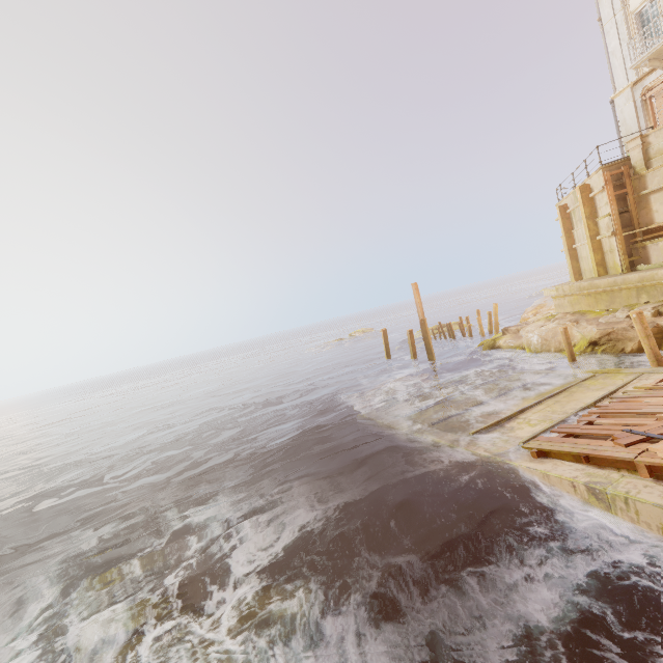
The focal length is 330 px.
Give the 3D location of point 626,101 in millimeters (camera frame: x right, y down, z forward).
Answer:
(16540, -12925, 18655)

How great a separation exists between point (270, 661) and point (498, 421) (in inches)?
303

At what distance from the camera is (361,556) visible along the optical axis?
22.9 feet

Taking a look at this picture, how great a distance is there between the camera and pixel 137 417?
3366cm

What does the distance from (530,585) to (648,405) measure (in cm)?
516

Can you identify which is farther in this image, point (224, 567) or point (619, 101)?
point (619, 101)

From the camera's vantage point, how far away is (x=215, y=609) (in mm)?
6182

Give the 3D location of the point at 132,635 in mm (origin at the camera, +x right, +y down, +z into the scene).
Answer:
(-3432, 5238, 5719)

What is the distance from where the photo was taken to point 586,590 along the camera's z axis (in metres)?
5.00

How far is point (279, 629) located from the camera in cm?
517

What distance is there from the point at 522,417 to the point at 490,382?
4467 millimetres

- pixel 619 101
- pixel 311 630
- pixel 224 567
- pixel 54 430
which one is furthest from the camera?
pixel 54 430

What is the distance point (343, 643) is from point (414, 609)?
4.02 ft

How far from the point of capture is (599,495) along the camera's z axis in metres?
5.58

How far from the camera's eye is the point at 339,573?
260 inches

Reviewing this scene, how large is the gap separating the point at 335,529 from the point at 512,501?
405 centimetres

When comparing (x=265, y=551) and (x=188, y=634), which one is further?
(x=265, y=551)

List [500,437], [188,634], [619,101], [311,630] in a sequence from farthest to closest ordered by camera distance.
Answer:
[619,101] → [500,437] → [188,634] → [311,630]

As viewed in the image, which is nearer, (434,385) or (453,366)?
(434,385)

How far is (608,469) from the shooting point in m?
6.07

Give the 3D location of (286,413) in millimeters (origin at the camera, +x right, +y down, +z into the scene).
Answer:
(-2778, 5103, 20642)

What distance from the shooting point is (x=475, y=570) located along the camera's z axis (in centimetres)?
574

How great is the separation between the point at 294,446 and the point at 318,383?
1341cm
